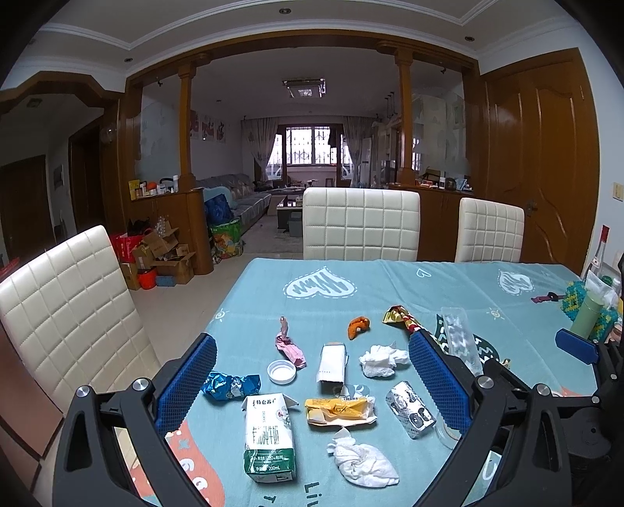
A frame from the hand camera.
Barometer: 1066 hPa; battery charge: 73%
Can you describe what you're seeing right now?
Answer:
I see a dining table with a light blue cloth, scattered with wrappers, crumpled tissues and cartons, with white chairs around it and a living room with a grey sofa behind.
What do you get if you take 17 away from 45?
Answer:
Taking 17 away from 45 leaves 28.
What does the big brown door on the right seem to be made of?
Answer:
Wood
What's the distance to the spot at pixel column 261, row 65 from the camera position? No need to be exact.
Answer:
2.3 meters
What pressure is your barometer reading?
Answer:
1066 hPa
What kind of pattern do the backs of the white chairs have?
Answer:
A grid of squares
